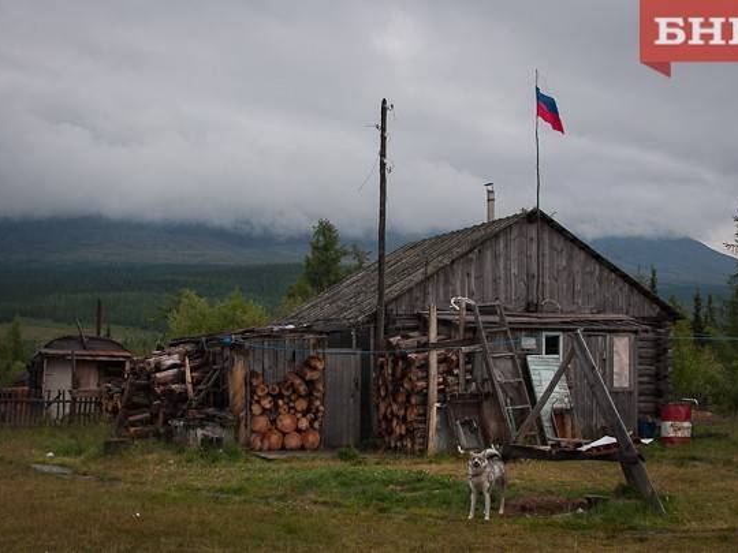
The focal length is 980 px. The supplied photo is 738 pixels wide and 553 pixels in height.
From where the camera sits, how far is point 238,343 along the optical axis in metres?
24.8

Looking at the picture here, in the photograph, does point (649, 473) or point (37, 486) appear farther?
point (649, 473)

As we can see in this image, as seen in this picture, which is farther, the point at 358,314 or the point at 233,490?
the point at 358,314

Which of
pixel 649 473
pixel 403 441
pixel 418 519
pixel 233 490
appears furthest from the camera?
pixel 403 441

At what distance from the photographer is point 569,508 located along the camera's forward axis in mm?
14525

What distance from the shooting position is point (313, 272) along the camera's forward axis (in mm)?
68292

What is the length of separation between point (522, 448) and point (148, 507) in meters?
5.78

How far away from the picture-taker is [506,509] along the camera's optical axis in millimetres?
14449

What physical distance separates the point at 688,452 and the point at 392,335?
798cm

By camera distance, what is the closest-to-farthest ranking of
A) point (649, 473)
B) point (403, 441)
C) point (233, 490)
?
point (233, 490) → point (649, 473) → point (403, 441)

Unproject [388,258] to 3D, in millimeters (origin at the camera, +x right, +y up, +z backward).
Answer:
(722, 647, -35567)

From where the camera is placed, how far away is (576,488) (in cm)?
1677

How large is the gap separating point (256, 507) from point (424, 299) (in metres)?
12.9

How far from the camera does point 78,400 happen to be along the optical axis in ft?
108

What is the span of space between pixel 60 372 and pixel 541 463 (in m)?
25.5

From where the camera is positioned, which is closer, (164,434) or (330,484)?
(330,484)

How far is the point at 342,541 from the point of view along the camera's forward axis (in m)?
11.9

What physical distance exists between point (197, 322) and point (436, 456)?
3313 centimetres

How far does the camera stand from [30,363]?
141 ft

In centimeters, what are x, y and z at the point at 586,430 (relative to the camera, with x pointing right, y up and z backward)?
(605, -429, -2711)

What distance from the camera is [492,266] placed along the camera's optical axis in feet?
91.3

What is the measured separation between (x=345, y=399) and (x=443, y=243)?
26.6 ft

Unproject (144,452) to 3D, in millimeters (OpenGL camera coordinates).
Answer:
(-5265, -4129, -22815)
